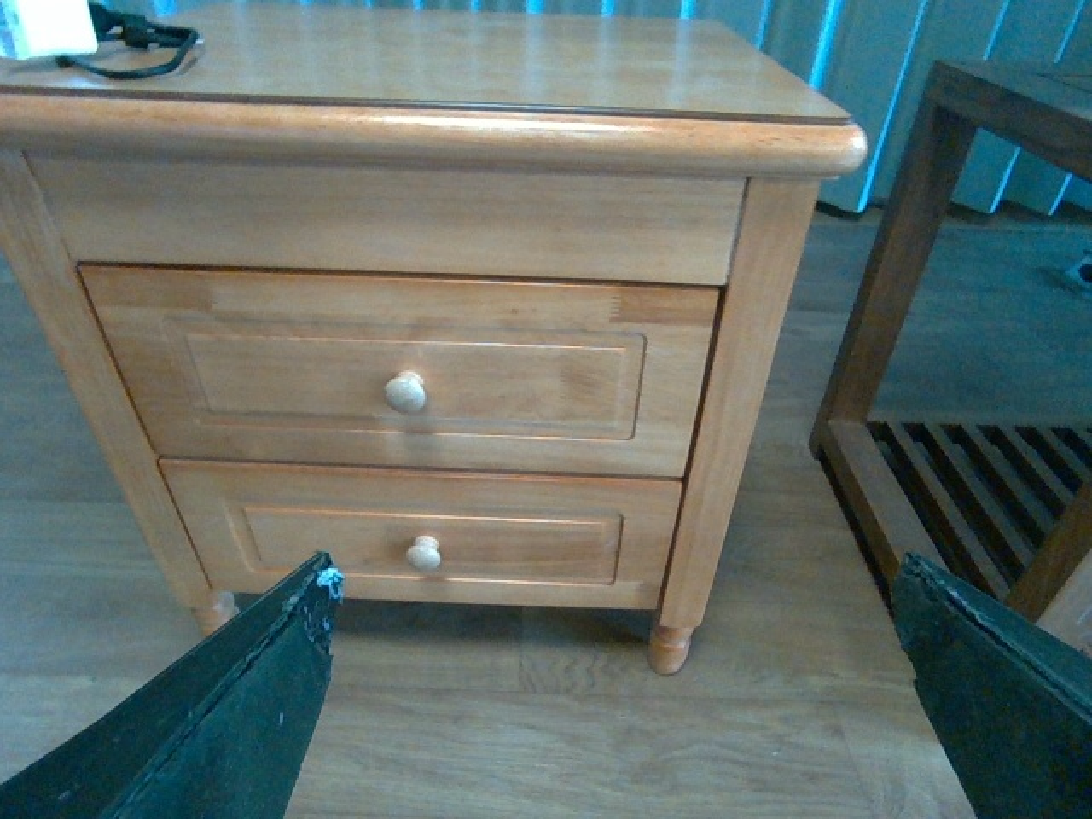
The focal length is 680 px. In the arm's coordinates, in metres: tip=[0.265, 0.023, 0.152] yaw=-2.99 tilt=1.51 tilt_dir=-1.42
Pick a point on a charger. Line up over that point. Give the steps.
Charger: at (50, 26)
Spot straight below the gripper: below the image
Error right in the image ≈ -0.267 m
Error up in the image ≈ 0.330 m
Image right, in the arm's axes = (cos(yaw), sin(yaw)) = (cos(-2.99), sin(-2.99)) = (-0.989, -0.151)
Image up, in the arm's axes = (-sin(yaw), cos(yaw)) = (0.151, -0.989)
Move = error right * image right + error up * image up = -0.267 * (-0.989, -0.151) + 0.330 * (0.151, -0.989) = (0.314, -0.286) m
New position = tip + move = (0.265, 0.023) + (0.314, -0.286) = (0.579, -0.263) m
Length of the move = sqrt(0.314^2 + (-0.286)^2) = 0.425 m
Already lined up (within 0.02 m)? 0.425 >= 0.02, so no
